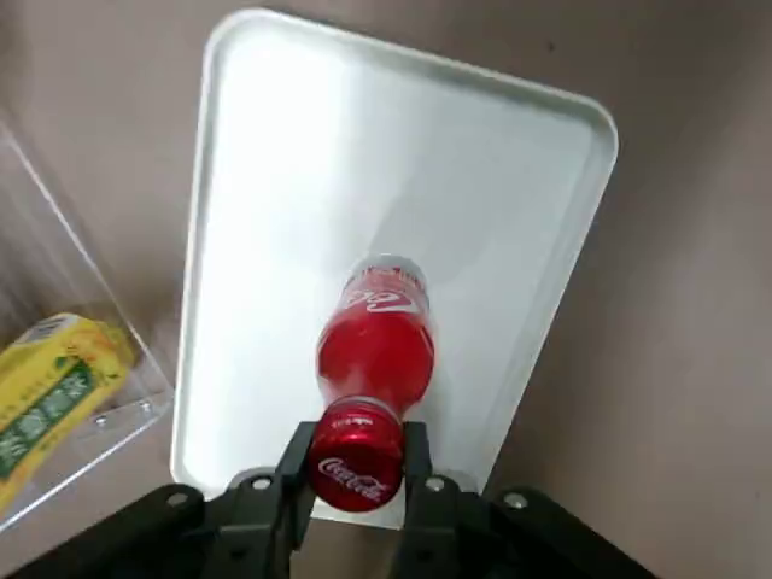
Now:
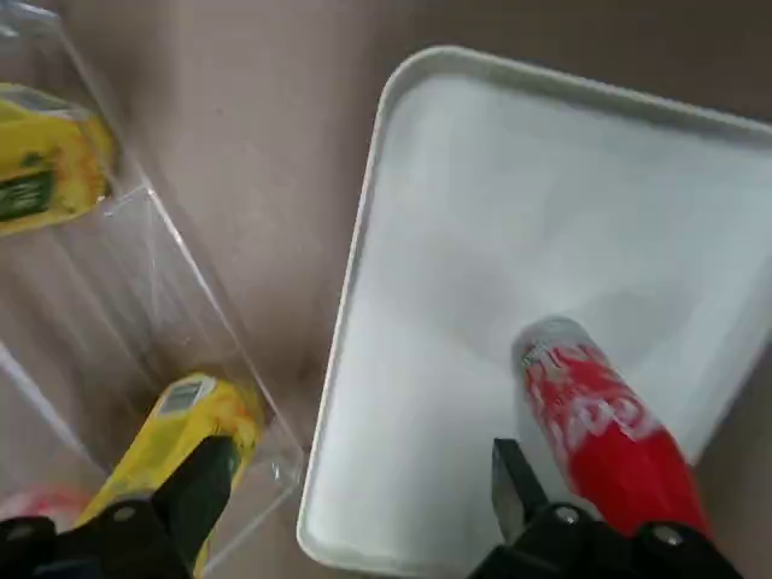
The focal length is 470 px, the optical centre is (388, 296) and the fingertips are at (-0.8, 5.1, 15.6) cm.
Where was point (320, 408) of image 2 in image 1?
[182, 329]
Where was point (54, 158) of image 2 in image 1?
out of view
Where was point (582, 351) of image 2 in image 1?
[393, 271]
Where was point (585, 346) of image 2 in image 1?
[401, 269]
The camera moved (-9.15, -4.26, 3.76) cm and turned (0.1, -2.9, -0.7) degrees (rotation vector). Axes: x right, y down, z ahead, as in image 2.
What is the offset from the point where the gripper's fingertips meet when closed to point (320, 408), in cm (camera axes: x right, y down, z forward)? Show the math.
Same point in image 1: (182, 329)
Lens distortion: small
With the camera's turn undone = (182, 329) rotated by (-0.1, 2.9, 0.7) degrees = (209, 327)
Parallax in x = 209 - 320 = -111 px
Pixels from centre = 209 - 388 = -179 px
Depth = (focal length * move right - pixels from centre * move ahead) / parallax = (470 * (-9.15) - (-179) * 3.76) / (-111) = (-4300.5 - (-673.04)) / (-111) = -3627.46 / (-111) = 32.7 cm
Right of the camera = (x - centre x) * depth / focal length = (320 - 388) * 32.7 / 470 = -4.7 cm
Down from the camera = (y - centre y) * depth / focal length = (408 - 296) * 32.7 / 470 = 7.8 cm
From the fingertips = (right, down, depth) - fingertips = (-4.7, 7.8, 32.7) - (-0.8, 5.1, 15.6) = (-3.9, 2.7, 17.1) cm
If I closed now, would that point be between the fingertips? no
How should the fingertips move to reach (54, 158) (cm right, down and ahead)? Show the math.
Same point in image 1: out of view, so can't triangulate
Estimated depth ~ 21.7 cm
Right of the camera ~ -15.6 cm
Down from the camera ~ -6.4 cm
From the fingertips = (right, down, depth) - fingertips = (-15.6, -6.4, 21.7) - (-0.8, 5.1, 15.6) = (-14.8, -11.5, 6.1) cm
If I closed now, would that point be between the fingertips? no
